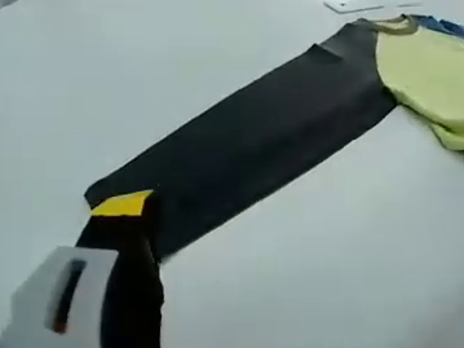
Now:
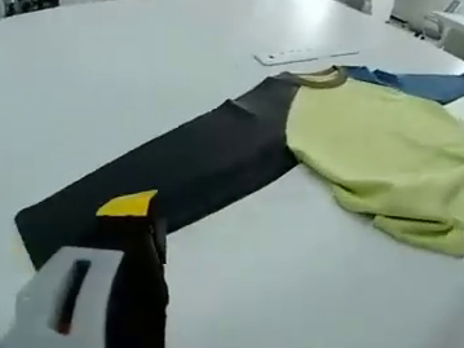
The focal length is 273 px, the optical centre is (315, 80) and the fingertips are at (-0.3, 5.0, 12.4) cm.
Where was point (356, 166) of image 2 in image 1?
[449, 107]
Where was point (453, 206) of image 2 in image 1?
out of view
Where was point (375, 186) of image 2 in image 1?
out of view
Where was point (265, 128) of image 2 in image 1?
[357, 71]
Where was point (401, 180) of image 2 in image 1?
out of view
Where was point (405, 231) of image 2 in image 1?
out of view
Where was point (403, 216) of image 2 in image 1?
out of view
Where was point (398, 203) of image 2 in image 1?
out of view
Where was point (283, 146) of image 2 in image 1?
[381, 88]
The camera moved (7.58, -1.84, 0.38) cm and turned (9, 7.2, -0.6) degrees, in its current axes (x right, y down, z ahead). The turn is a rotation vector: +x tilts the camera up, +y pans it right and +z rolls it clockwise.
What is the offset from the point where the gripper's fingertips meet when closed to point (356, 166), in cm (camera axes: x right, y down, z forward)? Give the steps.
Match in image 1: (449, 107)
Lens distortion: too large to triangulate
Estimated depth ≈ 31.0 cm
Right of the camera ≈ 4.8 cm
Down from the camera ≈ 10.1 cm
Offset = (right, down, depth) - fingertips = (4.8, 10.1, 31.0) - (-0.3, 5.0, 12.4) = (5.1, 5.1, 18.6) cm
If I closed now, would that point be between the fingertips? no
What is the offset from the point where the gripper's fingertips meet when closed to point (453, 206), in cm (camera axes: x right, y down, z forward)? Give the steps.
Match in image 1: out of view, so can't triangulate
Estimated depth ≈ 26.7 cm
Right of the camera ≈ 16.2 cm
Down from the camera ≈ 14.8 cm
Offset = (right, down, depth) - fingertips = (16.2, 14.8, 26.7) - (-0.3, 5.0, 12.4) = (16.5, 9.8, 14.3) cm
If I closed now, would that point be between the fingertips? no
